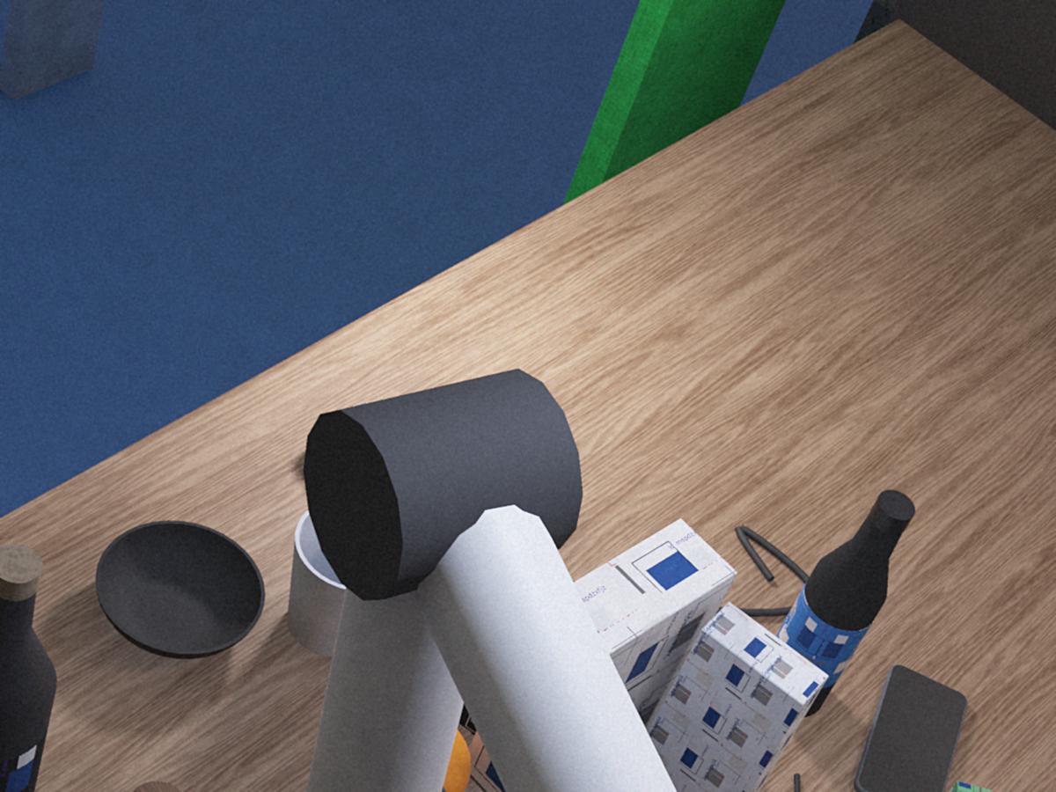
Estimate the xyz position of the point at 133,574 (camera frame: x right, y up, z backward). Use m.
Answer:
(-0.303, -0.137, -1.734)

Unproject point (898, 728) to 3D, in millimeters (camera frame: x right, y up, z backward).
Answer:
(302, -271, -1840)

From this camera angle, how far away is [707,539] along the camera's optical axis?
76.41 inches

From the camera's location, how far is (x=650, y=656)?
1.637m

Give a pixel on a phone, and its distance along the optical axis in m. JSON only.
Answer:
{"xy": [912, 735], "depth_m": 1.839}

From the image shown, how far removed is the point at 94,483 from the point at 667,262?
0.649 metres

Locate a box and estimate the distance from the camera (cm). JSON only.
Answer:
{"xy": [733, 707], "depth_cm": 164.3}

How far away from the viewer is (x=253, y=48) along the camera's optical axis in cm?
371.8

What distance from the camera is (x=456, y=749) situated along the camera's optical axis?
5.346 ft

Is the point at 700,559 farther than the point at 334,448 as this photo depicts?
Yes

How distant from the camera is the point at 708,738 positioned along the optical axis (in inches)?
65.94

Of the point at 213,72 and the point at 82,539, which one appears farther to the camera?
the point at 213,72

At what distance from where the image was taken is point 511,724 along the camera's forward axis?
1.167 m

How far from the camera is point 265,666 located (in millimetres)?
1718

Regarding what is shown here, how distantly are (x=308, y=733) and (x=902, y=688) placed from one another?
0.509 m

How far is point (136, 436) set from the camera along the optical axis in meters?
3.059

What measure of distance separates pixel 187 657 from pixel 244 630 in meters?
0.055

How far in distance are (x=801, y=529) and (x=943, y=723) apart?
0.728 feet

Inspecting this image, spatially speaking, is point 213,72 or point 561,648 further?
point 213,72
